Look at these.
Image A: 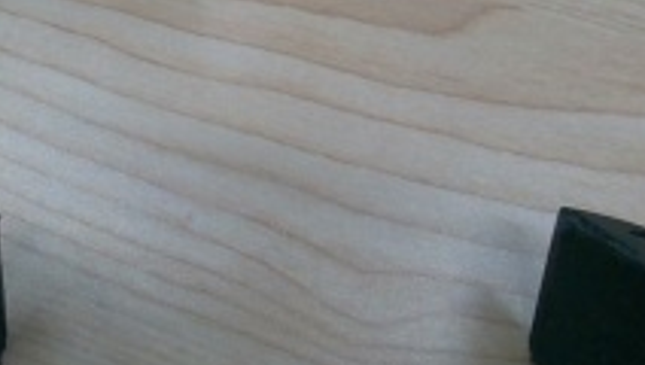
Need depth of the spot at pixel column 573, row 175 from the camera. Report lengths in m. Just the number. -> 0.126
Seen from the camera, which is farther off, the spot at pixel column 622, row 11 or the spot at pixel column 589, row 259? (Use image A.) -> spot at pixel column 622, row 11
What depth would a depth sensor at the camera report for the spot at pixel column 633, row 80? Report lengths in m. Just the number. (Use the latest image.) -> 0.139
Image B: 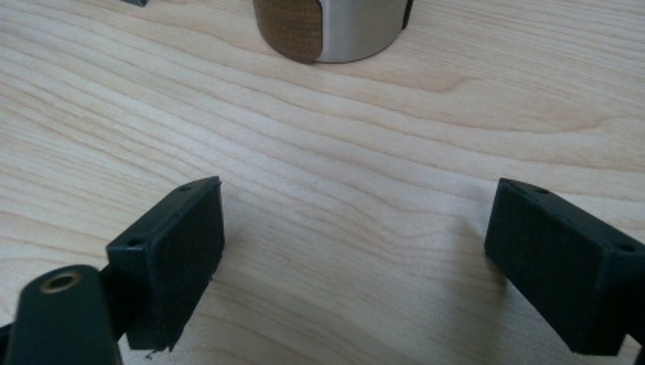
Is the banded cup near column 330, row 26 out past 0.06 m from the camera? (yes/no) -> yes
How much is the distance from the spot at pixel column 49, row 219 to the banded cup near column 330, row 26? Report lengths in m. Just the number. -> 0.117
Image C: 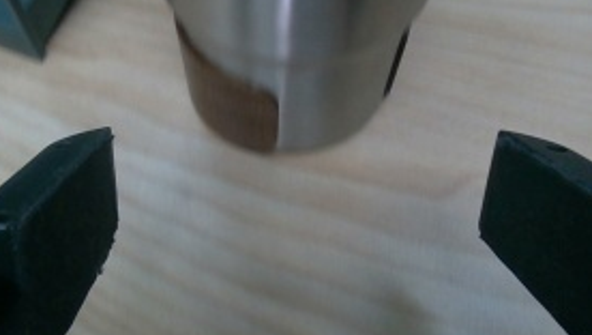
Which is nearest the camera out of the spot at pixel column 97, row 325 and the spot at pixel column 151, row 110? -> spot at pixel column 97, row 325
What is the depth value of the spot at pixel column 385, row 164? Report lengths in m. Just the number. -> 0.146
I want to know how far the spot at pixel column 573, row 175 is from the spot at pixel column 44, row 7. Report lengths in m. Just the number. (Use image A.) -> 0.106
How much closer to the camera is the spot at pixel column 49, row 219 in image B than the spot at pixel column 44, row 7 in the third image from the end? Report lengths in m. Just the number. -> 0.021
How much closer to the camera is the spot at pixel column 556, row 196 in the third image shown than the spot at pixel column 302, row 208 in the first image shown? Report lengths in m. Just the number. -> 0.037
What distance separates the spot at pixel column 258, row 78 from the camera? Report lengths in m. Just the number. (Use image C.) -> 0.115
